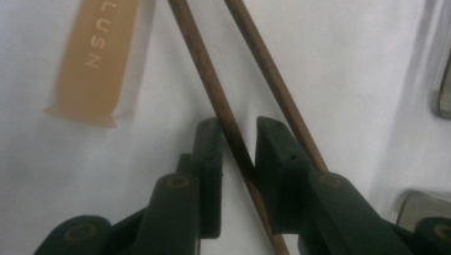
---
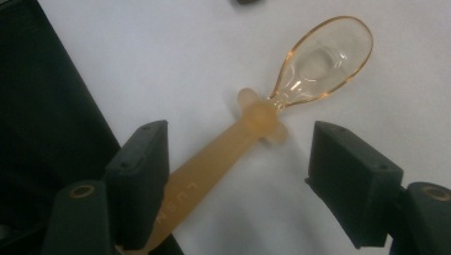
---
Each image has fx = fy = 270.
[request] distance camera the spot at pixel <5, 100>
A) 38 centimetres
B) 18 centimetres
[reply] B
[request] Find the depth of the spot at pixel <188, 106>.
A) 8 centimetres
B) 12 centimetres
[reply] B
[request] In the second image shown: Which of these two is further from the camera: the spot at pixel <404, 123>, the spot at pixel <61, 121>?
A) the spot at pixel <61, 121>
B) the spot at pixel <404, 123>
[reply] A
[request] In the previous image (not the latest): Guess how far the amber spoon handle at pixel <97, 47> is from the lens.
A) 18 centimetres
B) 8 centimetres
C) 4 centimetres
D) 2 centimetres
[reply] B
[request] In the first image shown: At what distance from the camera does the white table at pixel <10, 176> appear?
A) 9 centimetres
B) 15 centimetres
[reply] A
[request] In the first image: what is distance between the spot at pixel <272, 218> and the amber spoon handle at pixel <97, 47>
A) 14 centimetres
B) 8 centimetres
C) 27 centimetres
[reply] B
